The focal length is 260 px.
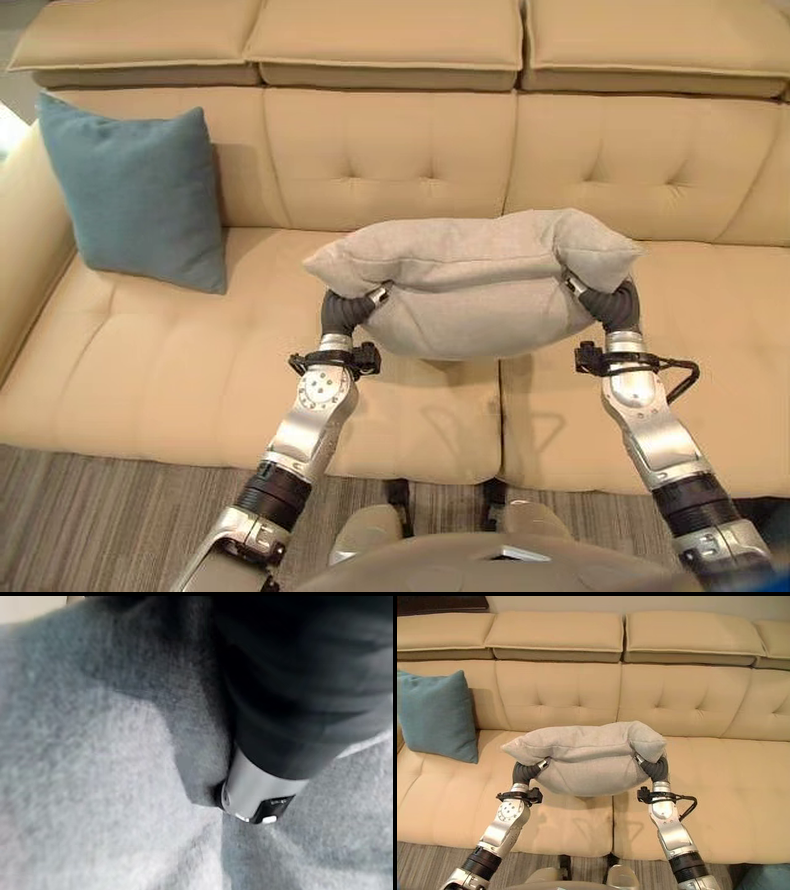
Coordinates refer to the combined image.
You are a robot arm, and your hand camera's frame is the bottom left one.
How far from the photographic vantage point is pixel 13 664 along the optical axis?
0.071 m

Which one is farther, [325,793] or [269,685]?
[325,793]

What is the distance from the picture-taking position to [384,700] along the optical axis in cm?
6.4

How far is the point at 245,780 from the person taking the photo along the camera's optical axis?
0.242 feet

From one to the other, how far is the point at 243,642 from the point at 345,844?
0.267 ft

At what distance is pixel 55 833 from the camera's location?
0.069 m

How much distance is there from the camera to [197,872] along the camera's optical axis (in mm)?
87

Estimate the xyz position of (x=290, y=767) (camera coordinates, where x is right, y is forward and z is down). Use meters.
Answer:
(0.026, 0.071, 0.007)

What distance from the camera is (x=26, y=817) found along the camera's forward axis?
66 mm

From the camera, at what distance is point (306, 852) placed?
0.318ft

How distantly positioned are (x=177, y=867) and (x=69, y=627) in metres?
0.081

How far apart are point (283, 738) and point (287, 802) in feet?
0.077

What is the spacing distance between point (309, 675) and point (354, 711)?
0.018 m

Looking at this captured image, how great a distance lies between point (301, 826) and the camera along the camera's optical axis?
96 mm

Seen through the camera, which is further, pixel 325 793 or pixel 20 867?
pixel 325 793

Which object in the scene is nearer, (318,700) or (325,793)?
(318,700)

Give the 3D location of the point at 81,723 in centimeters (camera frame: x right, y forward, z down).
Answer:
(-3.2, 7.1, -0.5)
